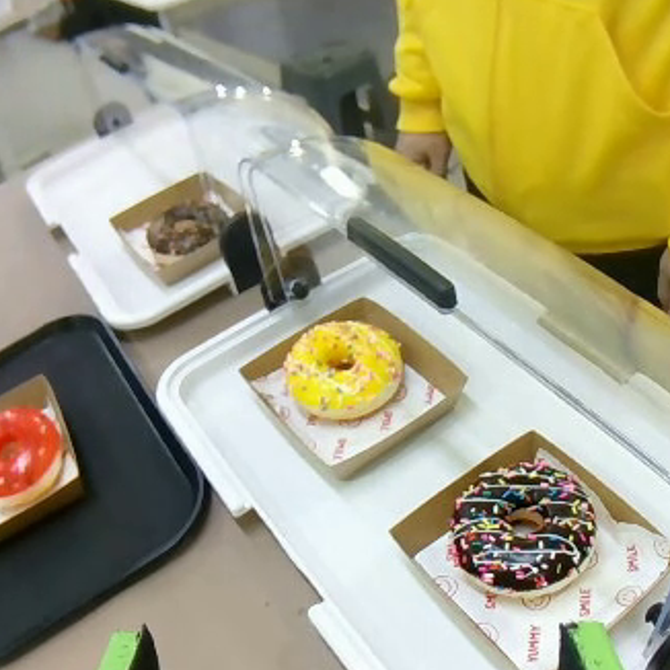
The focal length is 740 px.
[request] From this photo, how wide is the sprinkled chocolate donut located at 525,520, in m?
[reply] 0.092 m.
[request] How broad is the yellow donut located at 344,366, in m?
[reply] 0.093 m.
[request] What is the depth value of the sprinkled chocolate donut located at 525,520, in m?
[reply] 0.462 m.
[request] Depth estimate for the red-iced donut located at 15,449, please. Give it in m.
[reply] 0.575 m.
